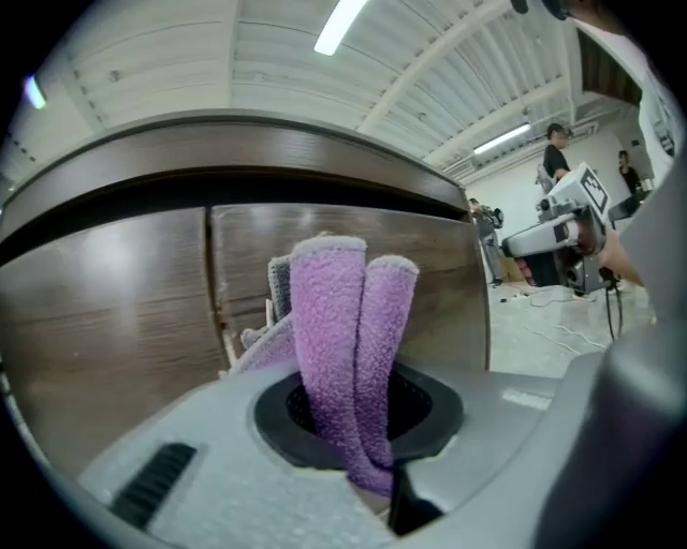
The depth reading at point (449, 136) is 2.25m.
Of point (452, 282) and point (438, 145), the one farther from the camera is point (438, 145).
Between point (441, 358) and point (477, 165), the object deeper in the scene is point (477, 165).
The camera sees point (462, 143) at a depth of 2.24m.
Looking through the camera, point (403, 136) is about 2.32m away.
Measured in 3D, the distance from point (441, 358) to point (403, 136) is 3.41m.
